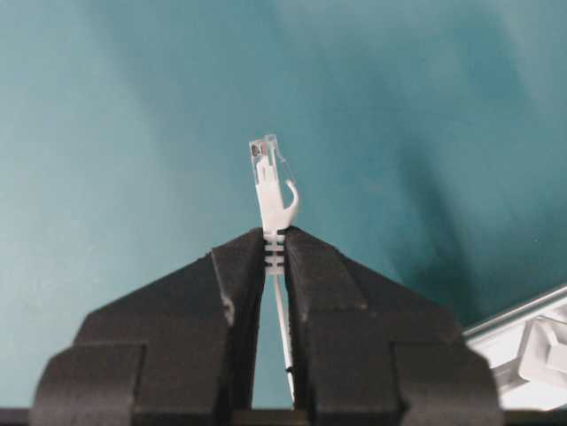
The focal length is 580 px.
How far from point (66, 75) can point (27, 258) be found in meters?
0.080

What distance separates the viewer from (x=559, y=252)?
21.0 cm

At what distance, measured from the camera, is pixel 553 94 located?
0.219 m

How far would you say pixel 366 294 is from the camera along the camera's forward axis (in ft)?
0.314

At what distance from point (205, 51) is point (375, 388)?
197 mm

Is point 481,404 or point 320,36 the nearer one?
point 481,404

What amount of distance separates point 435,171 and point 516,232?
37 mm

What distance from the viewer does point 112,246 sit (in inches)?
9.29

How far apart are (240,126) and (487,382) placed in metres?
0.177

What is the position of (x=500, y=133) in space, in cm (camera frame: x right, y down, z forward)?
(8.5, -3.4, 22.0)

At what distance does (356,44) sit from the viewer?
0.767 feet

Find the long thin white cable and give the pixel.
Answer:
(276, 265)

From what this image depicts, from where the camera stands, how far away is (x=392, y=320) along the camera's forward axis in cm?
8.5

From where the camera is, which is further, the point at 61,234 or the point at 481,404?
the point at 61,234

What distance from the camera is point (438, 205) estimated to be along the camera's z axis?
0.220 m

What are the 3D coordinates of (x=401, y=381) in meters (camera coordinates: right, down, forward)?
(0.016, 0.021, 0.074)

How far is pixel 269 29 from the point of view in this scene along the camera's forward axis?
23.9cm

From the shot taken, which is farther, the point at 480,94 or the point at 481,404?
the point at 480,94
